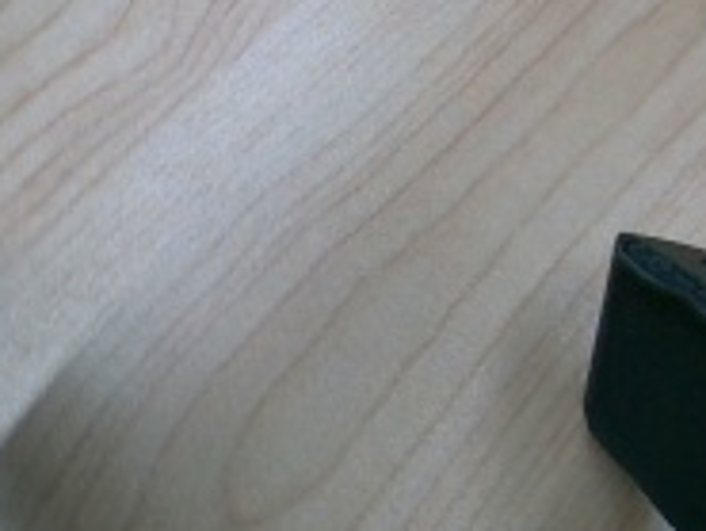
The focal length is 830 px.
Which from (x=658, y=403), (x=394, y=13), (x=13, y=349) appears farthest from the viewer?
(x=394, y=13)

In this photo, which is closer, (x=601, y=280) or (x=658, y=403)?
(x=658, y=403)

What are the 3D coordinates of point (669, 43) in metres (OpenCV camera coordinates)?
(0.046, -0.033, 0.134)

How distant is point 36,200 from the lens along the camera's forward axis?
11.8 cm

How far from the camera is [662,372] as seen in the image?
0.087 metres

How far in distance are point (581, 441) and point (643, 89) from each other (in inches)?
2.14

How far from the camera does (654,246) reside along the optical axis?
0.306ft

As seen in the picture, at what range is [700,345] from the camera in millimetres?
82

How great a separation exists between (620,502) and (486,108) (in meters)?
0.058

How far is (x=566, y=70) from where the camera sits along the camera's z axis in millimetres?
131

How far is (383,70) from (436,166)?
0.018 m

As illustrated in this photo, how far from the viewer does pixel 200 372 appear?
0.357ft

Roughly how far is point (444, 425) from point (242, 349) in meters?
0.028

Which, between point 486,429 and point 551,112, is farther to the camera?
point 551,112

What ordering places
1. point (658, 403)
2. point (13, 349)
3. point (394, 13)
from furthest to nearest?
point (394, 13) → point (13, 349) → point (658, 403)

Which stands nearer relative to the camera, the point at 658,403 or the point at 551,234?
the point at 658,403

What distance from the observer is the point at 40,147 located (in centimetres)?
12.2

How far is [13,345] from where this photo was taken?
0.356 ft

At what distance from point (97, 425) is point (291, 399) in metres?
0.026

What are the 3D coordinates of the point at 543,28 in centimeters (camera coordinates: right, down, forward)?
(2.8, -3.6, 13.5)

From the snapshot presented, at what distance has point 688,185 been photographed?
0.407 ft

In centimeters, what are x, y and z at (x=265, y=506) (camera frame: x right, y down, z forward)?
(-1.1, 3.0, 10.2)
